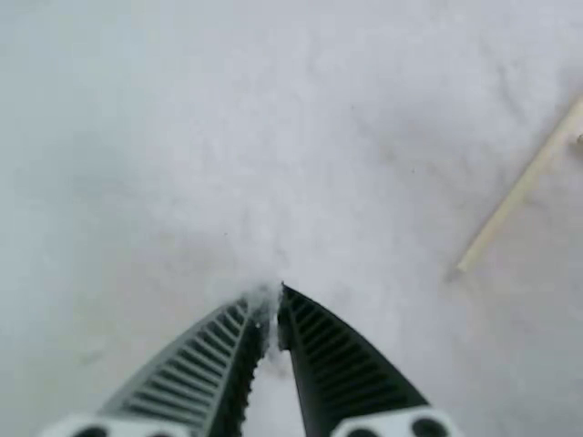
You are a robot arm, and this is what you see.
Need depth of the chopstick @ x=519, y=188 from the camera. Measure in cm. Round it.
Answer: 16 centimeters
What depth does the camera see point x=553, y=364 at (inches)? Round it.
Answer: 6 inches
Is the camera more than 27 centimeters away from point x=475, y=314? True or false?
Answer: false
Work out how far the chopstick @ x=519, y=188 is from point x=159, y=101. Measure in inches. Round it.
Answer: 7 inches
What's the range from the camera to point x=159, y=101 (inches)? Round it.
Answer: 8 inches
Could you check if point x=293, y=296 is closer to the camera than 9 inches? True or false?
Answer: true
